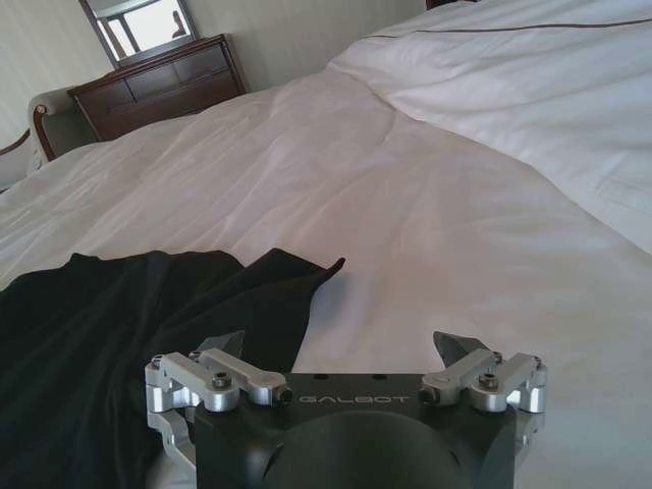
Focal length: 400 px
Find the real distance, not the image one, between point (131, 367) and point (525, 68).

46.5 centimetres

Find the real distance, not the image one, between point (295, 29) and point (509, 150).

317.2 centimetres

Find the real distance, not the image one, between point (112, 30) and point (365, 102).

299.3 centimetres

